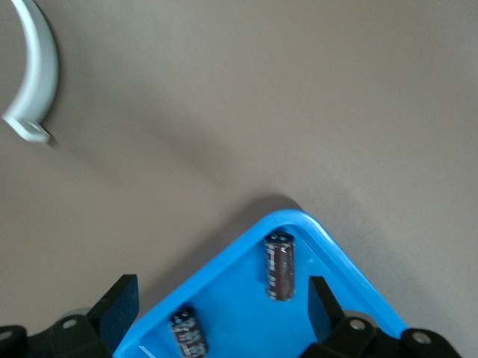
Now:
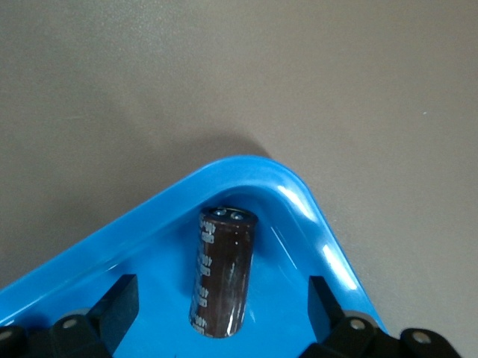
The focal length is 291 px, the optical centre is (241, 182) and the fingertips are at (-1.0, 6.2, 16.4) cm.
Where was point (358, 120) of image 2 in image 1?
[344, 176]
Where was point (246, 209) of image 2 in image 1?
[287, 232]
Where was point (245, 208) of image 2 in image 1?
[286, 232]
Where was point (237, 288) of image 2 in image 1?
[288, 275]
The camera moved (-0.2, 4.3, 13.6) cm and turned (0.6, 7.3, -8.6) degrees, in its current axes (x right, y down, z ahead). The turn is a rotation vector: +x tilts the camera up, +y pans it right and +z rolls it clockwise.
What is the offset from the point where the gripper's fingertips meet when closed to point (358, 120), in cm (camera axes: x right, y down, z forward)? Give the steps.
In image 1: (344, 176)
Lens distortion: small
Corrected for the turn = (344, 176) rotated by (-0.6, -7.3, 8.6) degrees = (304, 191)
Shift in y = 191 - 120 = 71 px
Pixels from centre = 191 - 182 = 9 px
Depth = (focal length * move down - pixels from centre * move ahead) / shift = (291 * 4.3 - 9 * 13.6) / 71 = (1251.3 - 122.4) / 71 = 1128.9 / 71 = 15.9 cm
Right of the camera = (x - centre x) * depth / focal length = (358 - 241) * 15.9 / 291 = 6.4 cm
Down from the camera = (y - centre y) * depth / focal length = (120 - 182) * 15.9 / 291 = -3.4 cm
Offset = (right, down, depth) - fingertips = (6.4, -3.4, 15.9) - (-1.0, 6.2, 16.4) = (7.4, -9.6, -0.5) cm
Between the fingers? no
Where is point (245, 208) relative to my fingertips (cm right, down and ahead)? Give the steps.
In image 1: (286, 232)
Lens distortion: small
Corrected for the turn = (286, 232) rotated by (-0.6, -7.3, 8.6) degrees = (241, 238)
Shift in y = 238 - 208 = 30 px
Pixels from centre = 238 - 182 = 56 px
Depth = (focal length * move down - pixels from centre * move ahead) / shift = (291 * 4.3 - 56 * 13.6) / 30 = (1251.3 - 761.6) / 30 = 489.7 / 30 = 16.3 cm
Right of the camera = (x - centre x) * depth / focal length = (245 - 241) * 16.3 / 291 = 0.2 cm
Down from the camera = (y - centre y) * depth / focal length = (208 - 182) * 16.3 / 291 = 1.5 cm
Offset = (right, down, depth) - fingertips = (0.2, 1.5, 16.3) - (-1.0, 6.2, 16.4) = (1.2, -4.7, -0.1) cm
Between the fingers? no
